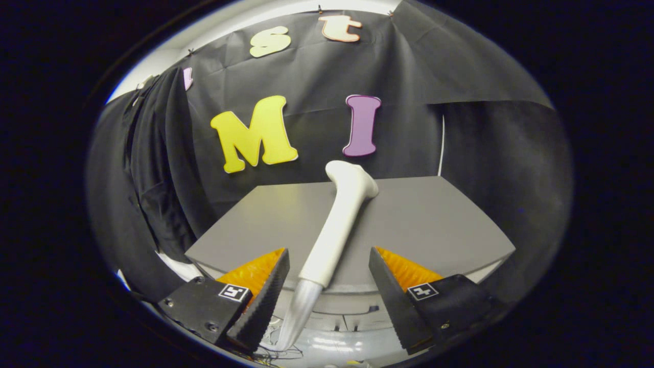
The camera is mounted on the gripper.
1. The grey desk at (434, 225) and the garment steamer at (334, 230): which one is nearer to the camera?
the garment steamer
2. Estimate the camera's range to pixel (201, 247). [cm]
20.7 centimeters
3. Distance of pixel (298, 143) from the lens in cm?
63.4 centimeters
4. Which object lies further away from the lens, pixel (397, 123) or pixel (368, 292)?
pixel (397, 123)
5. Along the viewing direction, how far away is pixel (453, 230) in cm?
17.7 centimeters
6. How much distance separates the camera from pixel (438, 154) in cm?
56.4 centimeters
